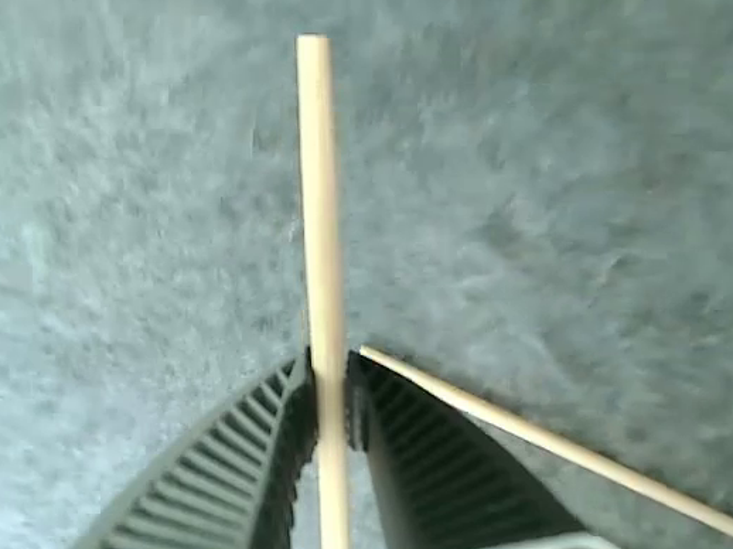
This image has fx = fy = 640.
- What's the front-to-back distance from pixel column 270, row 418 to pixel column 626, row 96, relative to the camera? Use centimeters. Tell me briefly.
- Pixel column 626, row 96 is farther by 7.3 cm.
- What's the camera depth reading for pixel column 101, row 167? Use centimeters. Tell me briefly.
- About 19.4 cm.
- What's the camera depth reading for pixel column 79, row 198? Use centimeters. Tell me briefly.
- 19.7 cm, roughly.
- Please give distance of pixel column 716, row 203 from pixel column 68, row 494. Use centimeters. Tell me briefly.
- I'd say 23.7 cm.
- depth of pixel column 68, row 494
Use centimeters. Tell me briefly.
- Approximately 23.2 cm.
- Please tell me the depth of pixel column 362, row 422 as seen from the camera. Use centimeters. Tell me briefly.
- I'd estimate 12.0 cm.
